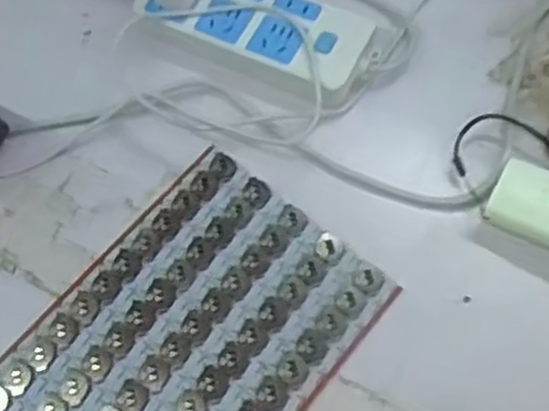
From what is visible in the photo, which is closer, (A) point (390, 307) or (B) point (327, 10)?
(A) point (390, 307)

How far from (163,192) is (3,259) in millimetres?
111

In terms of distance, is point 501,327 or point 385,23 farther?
point 385,23

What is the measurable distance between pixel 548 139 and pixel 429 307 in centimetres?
14.7

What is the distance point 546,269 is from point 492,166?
75 mm

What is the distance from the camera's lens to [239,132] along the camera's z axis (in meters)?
0.518

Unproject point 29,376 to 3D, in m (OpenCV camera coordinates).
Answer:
(-0.146, 0.101, 0.460)

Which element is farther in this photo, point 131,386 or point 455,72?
point 455,72

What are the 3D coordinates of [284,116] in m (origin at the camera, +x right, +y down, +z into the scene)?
(0.007, -0.062, 0.534)

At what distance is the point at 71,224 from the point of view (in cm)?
50.9

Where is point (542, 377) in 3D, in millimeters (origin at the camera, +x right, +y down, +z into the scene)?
(151, 96, 453)

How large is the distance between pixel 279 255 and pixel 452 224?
11.1cm

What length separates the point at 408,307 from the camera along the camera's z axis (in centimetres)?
47.4

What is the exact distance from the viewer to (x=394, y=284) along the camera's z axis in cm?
48.0

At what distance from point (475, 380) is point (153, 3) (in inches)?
13.13

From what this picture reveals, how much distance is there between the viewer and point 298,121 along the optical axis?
0.532m

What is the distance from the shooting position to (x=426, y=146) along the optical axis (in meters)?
0.524

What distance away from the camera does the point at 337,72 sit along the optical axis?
51.9cm

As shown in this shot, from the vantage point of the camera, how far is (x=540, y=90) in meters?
0.540

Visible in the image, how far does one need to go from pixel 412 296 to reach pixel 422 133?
11.7cm

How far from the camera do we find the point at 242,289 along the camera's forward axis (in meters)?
0.482
